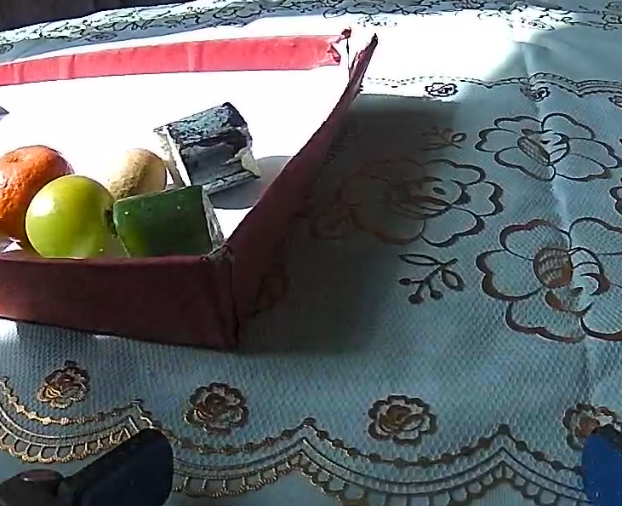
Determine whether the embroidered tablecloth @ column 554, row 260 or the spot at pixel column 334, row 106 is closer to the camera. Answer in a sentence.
Depth-wise, of the embroidered tablecloth @ column 554, row 260 and the spot at pixel column 334, row 106, the nearer is the embroidered tablecloth @ column 554, row 260.
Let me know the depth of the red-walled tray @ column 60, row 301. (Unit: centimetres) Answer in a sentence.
The red-walled tray @ column 60, row 301 appears at a camera distance of 20.0cm.
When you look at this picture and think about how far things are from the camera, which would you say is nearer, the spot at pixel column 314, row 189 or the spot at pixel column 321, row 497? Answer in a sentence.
The nearer to the camera, of the spot at pixel column 314, row 189 and the spot at pixel column 321, row 497, is the spot at pixel column 321, row 497.
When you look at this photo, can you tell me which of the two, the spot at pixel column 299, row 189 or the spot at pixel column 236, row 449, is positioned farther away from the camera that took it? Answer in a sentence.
In this photo, of the spot at pixel column 299, row 189 and the spot at pixel column 236, row 449, the more distant one is the spot at pixel column 299, row 189.
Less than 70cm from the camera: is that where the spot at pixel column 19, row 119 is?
Yes
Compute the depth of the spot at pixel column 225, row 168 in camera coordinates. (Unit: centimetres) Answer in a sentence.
In camera coordinates, the spot at pixel column 225, row 168 has a depth of 25.2cm.
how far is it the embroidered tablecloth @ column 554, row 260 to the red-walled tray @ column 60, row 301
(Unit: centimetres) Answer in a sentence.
Between the embroidered tablecloth @ column 554, row 260 and the red-walled tray @ column 60, row 301, the distance is 16.9cm.
